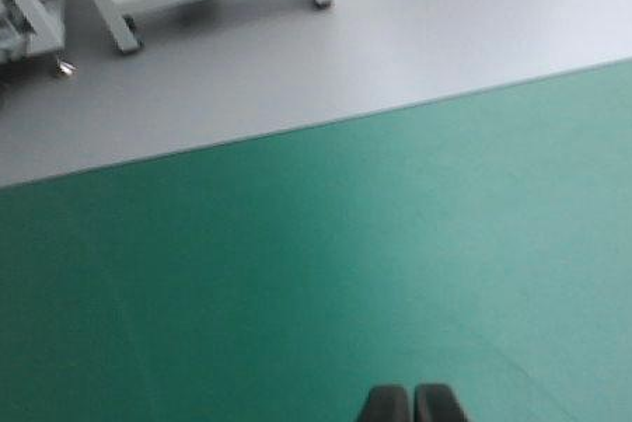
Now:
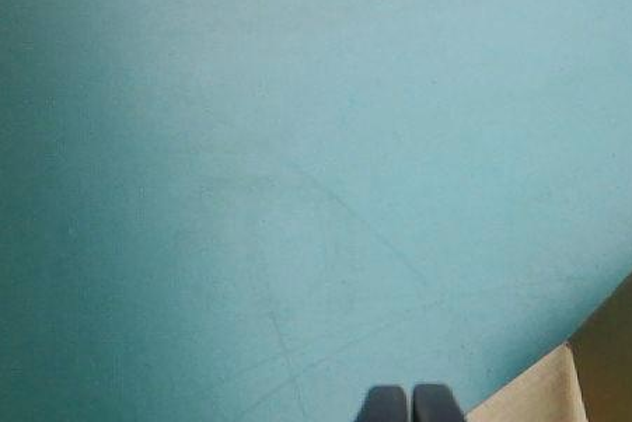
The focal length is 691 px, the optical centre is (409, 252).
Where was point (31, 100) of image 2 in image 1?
[277, 286]
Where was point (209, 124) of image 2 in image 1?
[409, 299]
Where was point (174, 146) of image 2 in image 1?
[380, 320]
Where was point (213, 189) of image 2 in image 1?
[409, 357]
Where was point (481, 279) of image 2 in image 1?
out of view
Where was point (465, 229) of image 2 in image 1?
out of view
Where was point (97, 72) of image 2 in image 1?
[326, 260]
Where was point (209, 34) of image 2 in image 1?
[414, 222]
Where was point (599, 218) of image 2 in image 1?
out of view
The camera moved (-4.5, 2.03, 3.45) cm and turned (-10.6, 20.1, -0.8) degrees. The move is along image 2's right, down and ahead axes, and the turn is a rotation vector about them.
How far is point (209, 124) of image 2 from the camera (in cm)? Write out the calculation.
In image 1: (409, 299)
Lens distortion: small
With the camera's turn undone = (409, 299) rotated by (10.6, -20.1, 0.8) degrees = (155, 166)
Shift in x = 155 - 209 = -54 px
Pixels from centre = 155 - 409 = -254 px
Depth = (focal length * move right - pixels from centre * move ahead) / shift = (691 * (-4.5) - (-254) * 3.45) / (-54) = (-3109.5 - (-876.3)) / (-54) = -2233.2 / (-54) = 41.4 cm
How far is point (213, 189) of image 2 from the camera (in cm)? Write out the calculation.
In image 1: (409, 357)
Lens distortion: small
With the camera's turn undone = (409, 357) rotated by (10.6, -20.1, 0.8) degrees = (156, 228)
Shift in x = 156 - 213 = -57 px
Pixels from centre = 156 - 409 = -253 px
Depth = (focal length * move right - pixels from centre * move ahead) / shift = (691 * (-4.5) - (-253) * 3.45) / (-57) = (-3109.5 - (-872.85)) / (-57) = -2236.65 / (-57) = 39.2 cm
